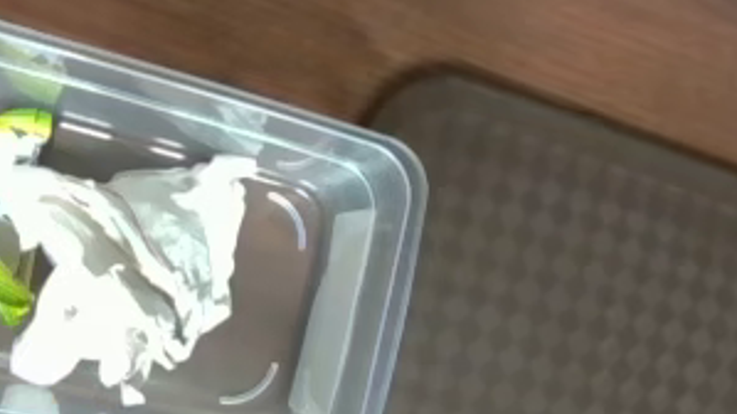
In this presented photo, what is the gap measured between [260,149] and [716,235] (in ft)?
0.875

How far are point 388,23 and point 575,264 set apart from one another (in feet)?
0.514

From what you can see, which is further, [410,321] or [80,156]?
[410,321]

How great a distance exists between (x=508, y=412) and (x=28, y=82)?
0.897 feet

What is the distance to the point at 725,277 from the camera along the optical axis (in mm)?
453

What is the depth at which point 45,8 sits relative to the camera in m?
0.355

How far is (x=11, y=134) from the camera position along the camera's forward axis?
1.060 feet

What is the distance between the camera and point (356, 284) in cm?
32.4

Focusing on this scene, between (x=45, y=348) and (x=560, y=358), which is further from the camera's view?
(x=560, y=358)

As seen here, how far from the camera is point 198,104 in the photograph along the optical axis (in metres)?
0.293

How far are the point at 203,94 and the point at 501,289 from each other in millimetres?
198

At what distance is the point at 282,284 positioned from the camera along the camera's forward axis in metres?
0.375

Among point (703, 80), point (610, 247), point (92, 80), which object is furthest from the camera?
point (703, 80)

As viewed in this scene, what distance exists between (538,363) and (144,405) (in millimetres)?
197

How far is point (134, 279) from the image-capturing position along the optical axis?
29.4 centimetres

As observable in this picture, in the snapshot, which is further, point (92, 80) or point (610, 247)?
point (610, 247)

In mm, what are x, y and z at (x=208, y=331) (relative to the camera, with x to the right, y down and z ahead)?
(-74, 57, 361)

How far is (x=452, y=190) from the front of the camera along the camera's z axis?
1.334 feet

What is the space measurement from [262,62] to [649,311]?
240 mm

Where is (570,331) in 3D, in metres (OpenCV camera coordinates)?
(0.103, 0.064, 0.420)

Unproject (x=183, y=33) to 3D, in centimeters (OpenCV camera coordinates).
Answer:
(-8.7, -8.2, 37.3)

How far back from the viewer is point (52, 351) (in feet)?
1.080

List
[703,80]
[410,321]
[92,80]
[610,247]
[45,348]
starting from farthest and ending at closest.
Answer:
[703,80]
[610,247]
[410,321]
[45,348]
[92,80]
